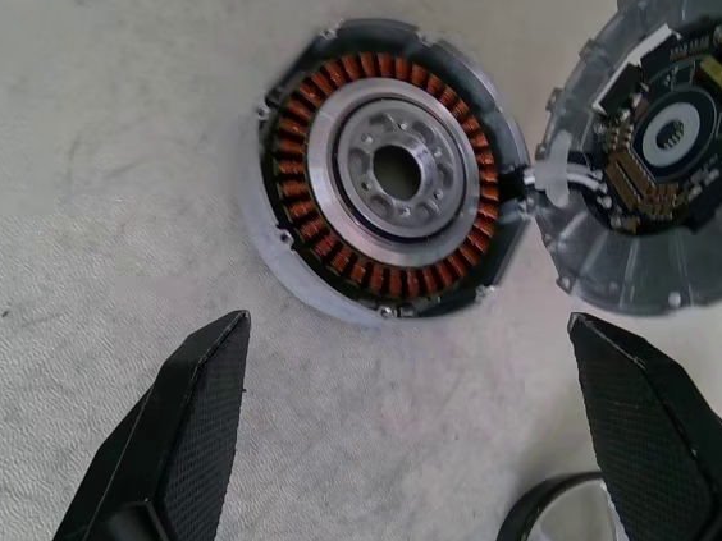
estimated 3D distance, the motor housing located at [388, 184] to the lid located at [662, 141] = 7.3 cm
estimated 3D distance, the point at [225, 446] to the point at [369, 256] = 7.0 cm
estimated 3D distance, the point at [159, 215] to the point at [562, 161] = 11.5 cm
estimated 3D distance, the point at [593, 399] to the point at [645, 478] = 2.1 cm
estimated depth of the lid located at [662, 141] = 12.3 cm
